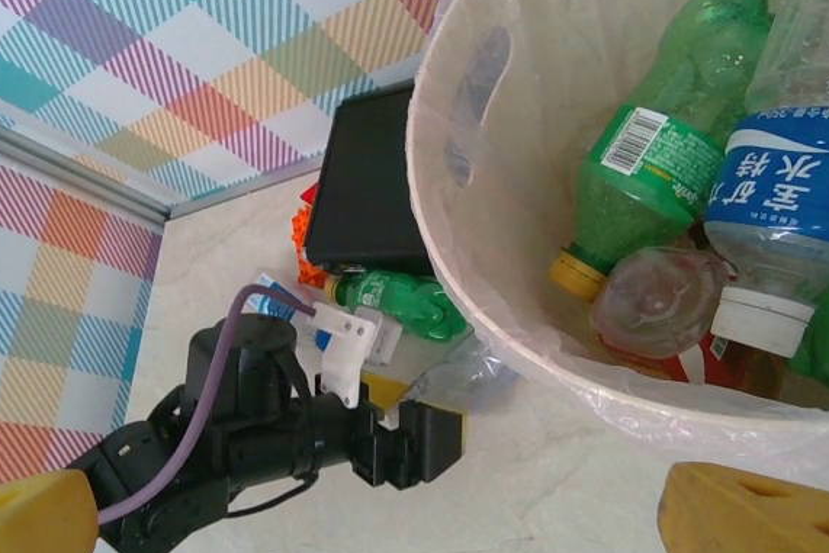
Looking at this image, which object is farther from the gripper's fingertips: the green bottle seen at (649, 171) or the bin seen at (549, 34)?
the bin
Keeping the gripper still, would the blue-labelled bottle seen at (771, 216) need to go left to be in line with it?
yes
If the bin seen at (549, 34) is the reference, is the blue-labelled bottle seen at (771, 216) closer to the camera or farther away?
closer
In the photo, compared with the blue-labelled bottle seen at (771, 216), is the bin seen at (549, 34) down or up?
up
